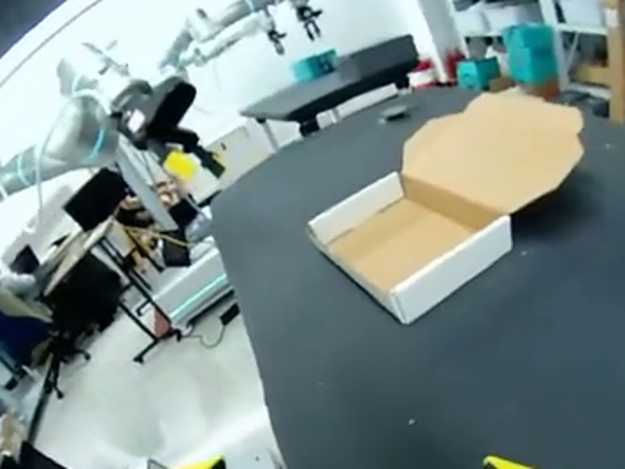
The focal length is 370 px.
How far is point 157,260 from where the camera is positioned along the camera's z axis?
2206mm

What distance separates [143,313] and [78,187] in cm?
146.6

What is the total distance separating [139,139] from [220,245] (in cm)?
26.5

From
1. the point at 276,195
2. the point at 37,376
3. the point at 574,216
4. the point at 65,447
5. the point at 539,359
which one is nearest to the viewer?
the point at 539,359

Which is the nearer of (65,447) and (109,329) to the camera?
(65,447)

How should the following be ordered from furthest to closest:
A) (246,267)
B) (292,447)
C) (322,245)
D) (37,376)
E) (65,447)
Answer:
(37,376) → (65,447) → (246,267) → (322,245) → (292,447)

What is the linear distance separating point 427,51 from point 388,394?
12.915ft

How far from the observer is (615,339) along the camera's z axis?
20.8cm

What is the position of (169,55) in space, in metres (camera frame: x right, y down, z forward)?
(-0.701, -0.914, 1.565)

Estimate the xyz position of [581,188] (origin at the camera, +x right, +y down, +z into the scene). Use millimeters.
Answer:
(329, -78, 371)

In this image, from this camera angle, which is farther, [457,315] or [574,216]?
[574,216]

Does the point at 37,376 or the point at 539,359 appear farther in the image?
the point at 37,376

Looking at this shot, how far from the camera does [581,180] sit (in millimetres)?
385

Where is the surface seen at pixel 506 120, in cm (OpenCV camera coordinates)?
(23.8, -16.0, 41.2)

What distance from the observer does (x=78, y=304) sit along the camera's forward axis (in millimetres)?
2588

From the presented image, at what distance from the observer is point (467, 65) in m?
2.63

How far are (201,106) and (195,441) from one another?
8.674 ft

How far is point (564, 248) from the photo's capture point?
0.31 metres

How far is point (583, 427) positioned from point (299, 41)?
3549mm

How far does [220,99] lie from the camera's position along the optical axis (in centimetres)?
301.3

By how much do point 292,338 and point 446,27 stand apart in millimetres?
3894

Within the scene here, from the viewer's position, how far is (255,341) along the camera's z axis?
1.315 feet

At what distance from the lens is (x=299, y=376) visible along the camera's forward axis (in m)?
0.33
